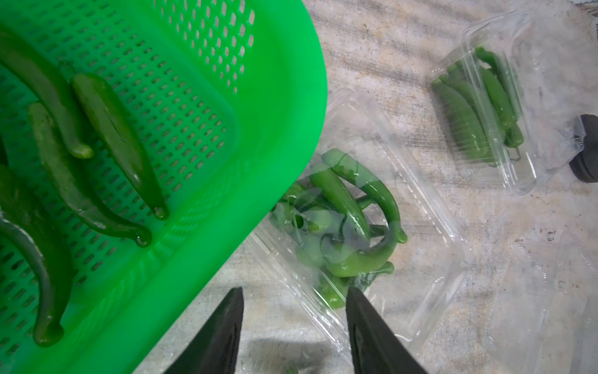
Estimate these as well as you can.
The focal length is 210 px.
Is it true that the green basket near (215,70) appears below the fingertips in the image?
No.
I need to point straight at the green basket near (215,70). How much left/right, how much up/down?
6 centimetres to the left, 9 centimetres up.
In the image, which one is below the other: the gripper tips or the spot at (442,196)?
The gripper tips.
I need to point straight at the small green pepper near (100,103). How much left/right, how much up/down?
12 centimetres to the left, 7 centimetres up.
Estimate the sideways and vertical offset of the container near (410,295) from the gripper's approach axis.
13 centimetres to the right, 12 centimetres down.
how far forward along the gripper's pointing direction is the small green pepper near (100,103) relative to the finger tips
Around 8 centimetres.
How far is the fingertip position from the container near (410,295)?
Around 20 centimetres.
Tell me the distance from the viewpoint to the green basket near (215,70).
Around 16 centimetres.
